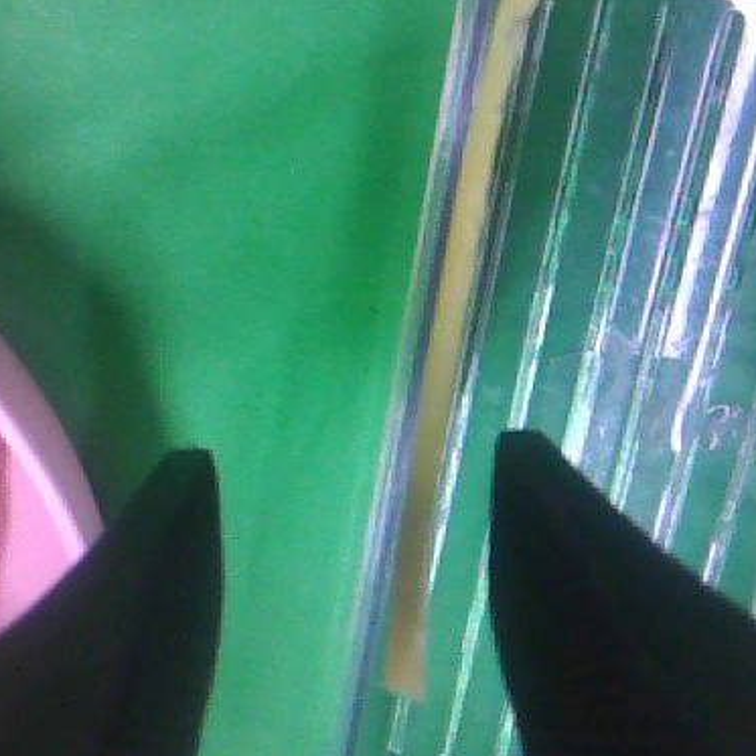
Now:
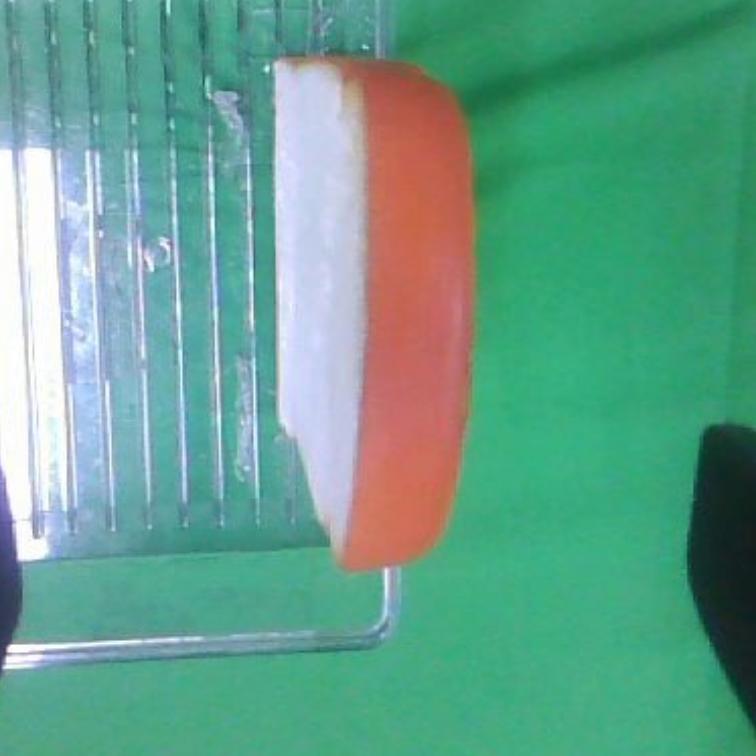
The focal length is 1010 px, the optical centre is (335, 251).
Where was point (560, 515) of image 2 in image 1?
out of view
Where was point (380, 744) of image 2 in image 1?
out of view
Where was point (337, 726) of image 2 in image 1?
out of view
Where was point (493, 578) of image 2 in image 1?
out of view
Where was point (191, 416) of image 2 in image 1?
hidden
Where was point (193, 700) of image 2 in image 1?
out of view
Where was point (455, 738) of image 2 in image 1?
out of view
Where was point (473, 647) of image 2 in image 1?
out of view
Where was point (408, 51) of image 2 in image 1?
out of view
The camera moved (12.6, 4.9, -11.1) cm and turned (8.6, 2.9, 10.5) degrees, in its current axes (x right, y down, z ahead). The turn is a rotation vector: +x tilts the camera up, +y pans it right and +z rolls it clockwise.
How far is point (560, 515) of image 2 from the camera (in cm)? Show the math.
In image 1: out of view, so can't triangulate
Estimated depth ≈ 32.3 cm
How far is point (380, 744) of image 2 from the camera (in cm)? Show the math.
In image 1: out of view, so can't triangulate
Estimated depth ≈ 32.7 cm
